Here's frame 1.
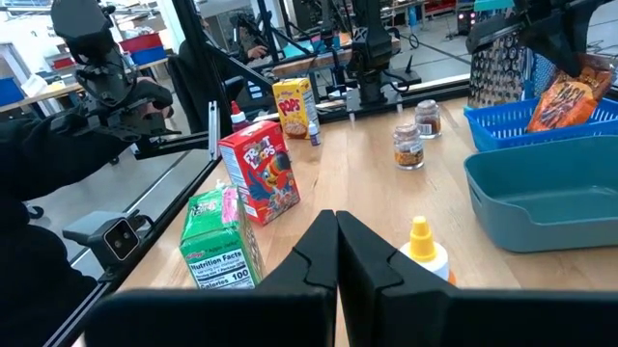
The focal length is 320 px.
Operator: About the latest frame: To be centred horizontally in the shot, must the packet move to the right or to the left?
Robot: left
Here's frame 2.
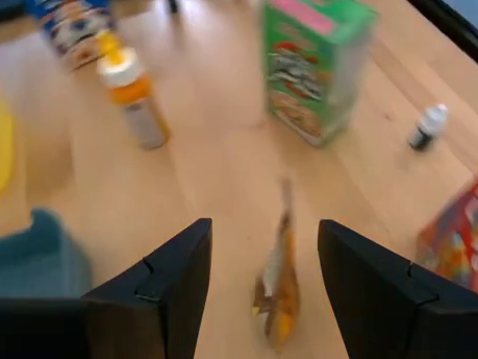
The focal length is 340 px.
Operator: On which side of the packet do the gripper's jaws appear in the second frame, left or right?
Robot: right
